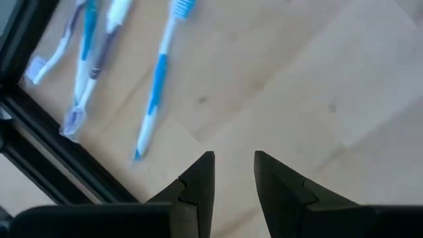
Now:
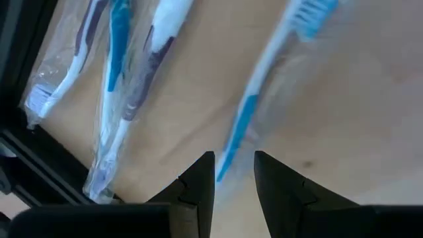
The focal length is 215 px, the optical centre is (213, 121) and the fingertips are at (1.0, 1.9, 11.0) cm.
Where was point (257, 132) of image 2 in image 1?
[170, 83]
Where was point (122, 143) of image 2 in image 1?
[89, 97]
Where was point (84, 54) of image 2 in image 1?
[68, 36]
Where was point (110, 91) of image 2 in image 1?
[83, 60]
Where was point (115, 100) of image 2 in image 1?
[86, 66]
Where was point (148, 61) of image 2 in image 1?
[105, 37]
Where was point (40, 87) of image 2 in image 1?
[38, 60]
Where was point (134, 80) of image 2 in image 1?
[97, 49]
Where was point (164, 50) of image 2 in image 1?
[115, 31]
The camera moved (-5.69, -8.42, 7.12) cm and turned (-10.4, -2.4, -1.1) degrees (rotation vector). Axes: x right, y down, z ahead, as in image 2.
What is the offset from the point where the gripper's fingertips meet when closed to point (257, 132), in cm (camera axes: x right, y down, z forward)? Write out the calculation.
Same point in image 1: (170, 83)
Lens distortion: small
With the camera's turn undone = (170, 83) rotated by (10.4, 2.4, 1.1) degrees = (179, 41)
Shift in y = 41 - 132 = -91 px
Pixels from centre = 41 - 121 = -80 px
Depth = (focal length · move down - pixels from centre · move ahead) / shift = (215 · (-8.42) - (-80) · 7.12) / (-91) = (-1810.3 - (-569.6)) / (-91) = -1240.7 / (-91) = 13.6 cm
Right of the camera = (x - centre x) · depth / focal length = (257 - 213) · 13.6 / 215 = 2.8 cm
Down from the camera = (y - centre y) · depth / focal length = (132 - 121) · 13.6 / 215 = 0.7 cm
Offset = (right, down, depth) - fingertips = (2.8, 0.7, 13.6) - (1.0, 1.9, 11.0) = (1.8, -1.2, 2.6) cm
Between the fingers? no
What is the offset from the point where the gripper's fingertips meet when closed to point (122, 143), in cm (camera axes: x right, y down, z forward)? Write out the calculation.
Same point in image 1: (89, 97)
Lens distortion: small
With the camera's turn undone = (89, 97) rotated by (10.4, 2.4, 1.1) degrees = (97, 55)
Shift in y = 55 - 143 = -88 px
Pixels from centre = 55 - 121 = -66 px
Depth = (focal length · move down - pixels from centre · move ahead) / shift = (215 · (-8.42) - (-66) · 7.12) / (-88) = (-1810.3 - (-469.92)) / (-88) = -1340.38 / (-88) = 15.2 cm
Right of the camera = (x - centre x) · depth / focal length = (122 - 213) · 15.2 / 215 = -6.4 cm
Down from the camera = (y - centre y) · depth / focal length = (143 - 121) · 15.2 / 215 = 1.6 cm
Offset = (right, down, depth) - fingertips = (-6.4, 1.6, 15.2) - (1.0, 1.9, 11.0) = (-7.4, -0.3, 4.2) cm
Between the fingers? no
